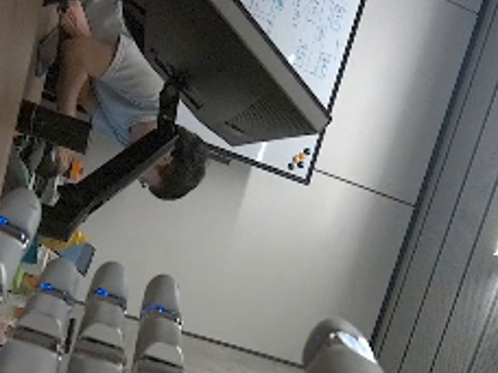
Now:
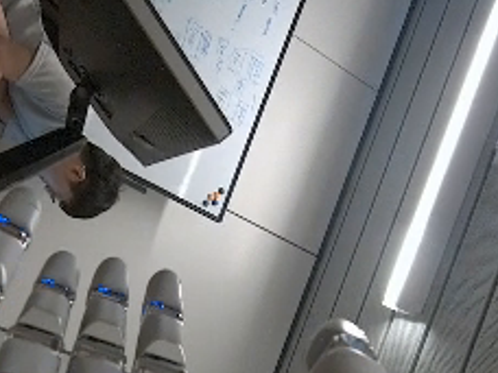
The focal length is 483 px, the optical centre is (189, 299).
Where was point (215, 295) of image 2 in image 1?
[305, 256]
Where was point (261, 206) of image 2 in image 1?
[349, 160]
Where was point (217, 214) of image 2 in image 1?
[304, 177]
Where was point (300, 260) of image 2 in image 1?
[396, 212]
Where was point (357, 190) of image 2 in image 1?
[458, 129]
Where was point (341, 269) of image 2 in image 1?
[445, 216]
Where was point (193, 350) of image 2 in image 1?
[287, 315]
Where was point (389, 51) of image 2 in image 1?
out of view
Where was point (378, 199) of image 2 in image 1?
[485, 137]
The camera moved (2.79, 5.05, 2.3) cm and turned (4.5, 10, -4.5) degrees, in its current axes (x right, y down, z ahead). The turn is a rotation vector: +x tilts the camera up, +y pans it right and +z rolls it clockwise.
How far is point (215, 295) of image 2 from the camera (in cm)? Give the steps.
Match in image 1: (305, 256)
Lens distortion: small
Without the rotation = (305, 256) rotated by (-4.5, -10, 4.5) degrees = (220, 300)
Parallax in x = 220 - 215 = 5 px, too small to triangulate
Estimated depth ≈ 228.2 cm
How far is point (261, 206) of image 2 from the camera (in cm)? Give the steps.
Match in image 1: (349, 160)
Lens distortion: small, but non-square pixels can throw off triangulation
Estimated depth ≈ 230.1 cm
